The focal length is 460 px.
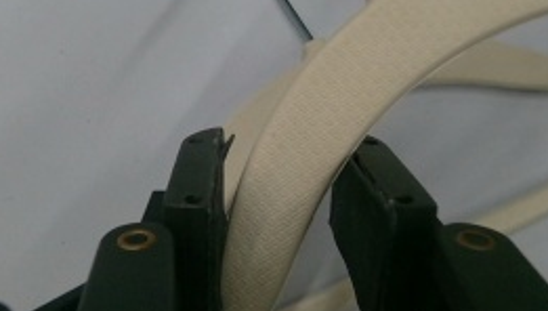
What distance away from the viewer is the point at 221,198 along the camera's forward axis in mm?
86

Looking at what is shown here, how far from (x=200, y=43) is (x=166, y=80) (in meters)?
0.017

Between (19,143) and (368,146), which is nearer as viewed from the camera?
(368,146)

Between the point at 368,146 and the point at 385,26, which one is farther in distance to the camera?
the point at 368,146

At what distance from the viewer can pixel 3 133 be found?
140 millimetres

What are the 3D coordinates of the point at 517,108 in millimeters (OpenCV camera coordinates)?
(73, -14, 144)

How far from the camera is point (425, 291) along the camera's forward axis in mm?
77

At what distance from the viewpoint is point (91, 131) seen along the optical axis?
0.140 metres

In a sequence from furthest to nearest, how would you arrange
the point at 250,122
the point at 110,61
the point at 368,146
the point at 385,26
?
the point at 110,61 → the point at 250,122 → the point at 368,146 → the point at 385,26

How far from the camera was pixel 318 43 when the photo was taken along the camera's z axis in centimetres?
14.7

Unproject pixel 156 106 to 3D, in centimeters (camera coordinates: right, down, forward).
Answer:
(-3.8, -1.6, 14.3)

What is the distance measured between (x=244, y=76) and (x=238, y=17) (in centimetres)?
2.3

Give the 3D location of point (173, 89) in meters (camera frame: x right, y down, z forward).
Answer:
(-0.033, -0.022, 0.145)

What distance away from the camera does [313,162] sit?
0.080 metres

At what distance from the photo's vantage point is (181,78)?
0.480ft

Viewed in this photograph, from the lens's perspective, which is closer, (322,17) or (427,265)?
(427,265)

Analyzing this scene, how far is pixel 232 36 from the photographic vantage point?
0.496ft

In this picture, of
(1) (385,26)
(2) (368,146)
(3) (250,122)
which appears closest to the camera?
(1) (385,26)

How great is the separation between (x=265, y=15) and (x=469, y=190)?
8.4 centimetres

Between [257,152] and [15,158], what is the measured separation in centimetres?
9.6

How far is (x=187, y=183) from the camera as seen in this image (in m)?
0.081

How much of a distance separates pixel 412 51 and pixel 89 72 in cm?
11.1

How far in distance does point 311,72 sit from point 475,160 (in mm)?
83
